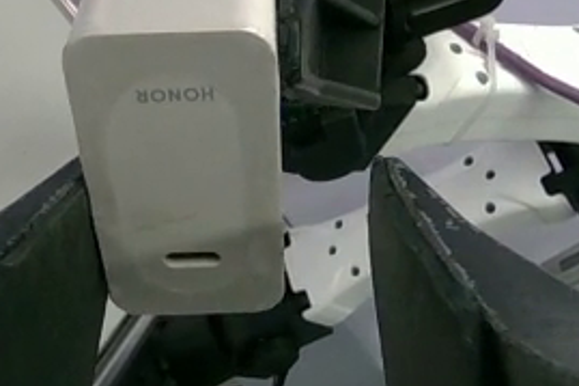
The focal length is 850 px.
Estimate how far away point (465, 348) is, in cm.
7.2
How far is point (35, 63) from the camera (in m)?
0.76
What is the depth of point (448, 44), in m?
0.41
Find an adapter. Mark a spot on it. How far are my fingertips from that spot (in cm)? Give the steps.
Where the fingertips would meet: at (243, 170), depth ≈ 14.9 cm
Adapter: at (173, 63), depth ≈ 11.6 cm
Forward = object depth − fingertip depth = 11.6 − 14.9 = -3.3 cm
Right of the fingertips ≈ -0.8 cm
Down from the fingertips ≈ -1.9 cm
Total distance = √(forward² + right² + down²) = √((-3.3)² + (-0.8)² + (-1.9)²) = 3.9 cm
